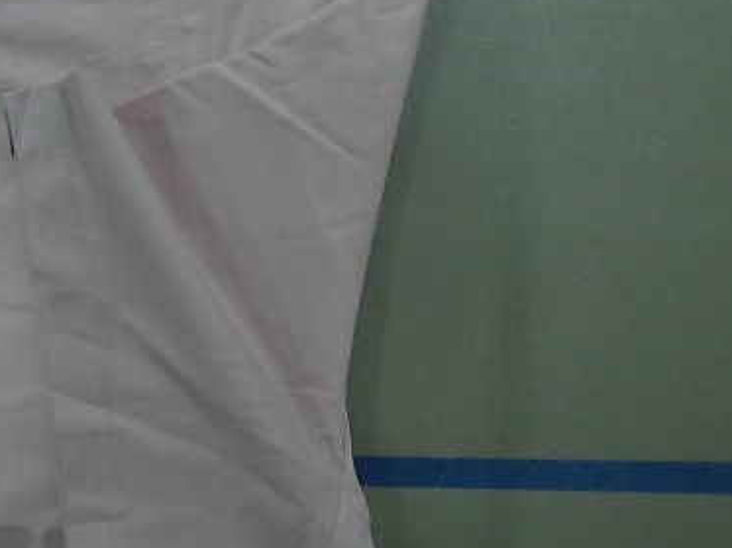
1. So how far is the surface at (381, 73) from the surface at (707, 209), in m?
0.117m.
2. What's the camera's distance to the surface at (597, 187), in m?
0.310m.
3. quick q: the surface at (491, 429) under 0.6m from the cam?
Yes.
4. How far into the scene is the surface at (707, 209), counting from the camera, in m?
0.310m.
